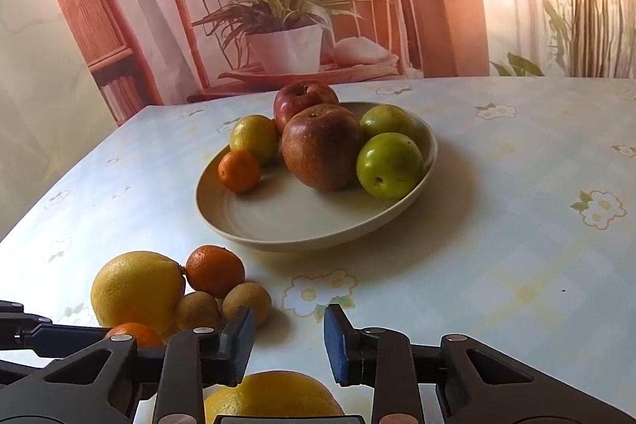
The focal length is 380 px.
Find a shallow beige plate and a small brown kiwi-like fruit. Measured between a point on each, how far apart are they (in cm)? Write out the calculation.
Shallow beige plate: at (285, 217), depth ~ 28.0 cm
Small brown kiwi-like fruit: at (249, 294), depth ~ 20.8 cm
Difference across the image ~ 4.9 cm
Depth difference = 28.0 - 20.8 = 7.2 cm
Total distance = sqrt(difference across the image**2 + depth difference**2) = sqrt(4.9**2 + 7.2**2) = 8.7 cm
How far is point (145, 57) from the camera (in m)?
0.69
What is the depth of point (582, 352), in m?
0.14
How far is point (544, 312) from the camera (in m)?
0.16
